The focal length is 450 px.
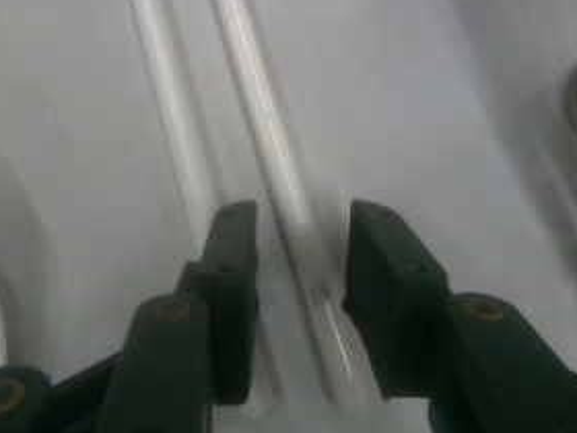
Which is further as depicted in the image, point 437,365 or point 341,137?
point 341,137

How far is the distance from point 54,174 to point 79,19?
0.038 m

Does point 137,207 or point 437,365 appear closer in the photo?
point 437,365

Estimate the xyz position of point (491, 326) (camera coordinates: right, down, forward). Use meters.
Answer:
(0.029, 0.016, 0.066)

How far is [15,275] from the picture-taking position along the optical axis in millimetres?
109

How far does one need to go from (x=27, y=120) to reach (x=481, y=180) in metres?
0.117

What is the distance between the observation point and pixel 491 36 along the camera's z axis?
0.385 ft

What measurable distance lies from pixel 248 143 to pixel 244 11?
0.033 metres

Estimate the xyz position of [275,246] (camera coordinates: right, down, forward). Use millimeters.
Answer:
(-4, 8, 116)

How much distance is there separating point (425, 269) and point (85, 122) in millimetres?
86

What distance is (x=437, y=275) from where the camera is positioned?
0.072m

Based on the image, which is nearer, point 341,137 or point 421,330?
point 421,330

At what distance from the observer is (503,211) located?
122 mm

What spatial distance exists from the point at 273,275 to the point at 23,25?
0.087m

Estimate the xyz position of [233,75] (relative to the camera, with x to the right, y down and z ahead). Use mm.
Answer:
(-14, -35, 111)

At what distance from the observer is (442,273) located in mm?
73

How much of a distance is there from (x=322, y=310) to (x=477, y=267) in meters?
0.043

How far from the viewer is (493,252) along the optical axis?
0.123 metres

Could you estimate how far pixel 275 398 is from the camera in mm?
120

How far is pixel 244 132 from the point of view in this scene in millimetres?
112

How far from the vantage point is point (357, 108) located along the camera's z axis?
4.53 inches
